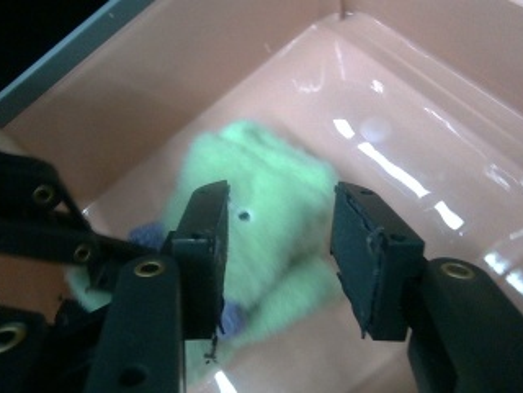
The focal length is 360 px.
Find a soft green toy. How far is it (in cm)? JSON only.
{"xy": [281, 282], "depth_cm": 14.3}
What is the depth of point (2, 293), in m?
0.175
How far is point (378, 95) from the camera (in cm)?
19.6
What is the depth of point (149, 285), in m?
0.062
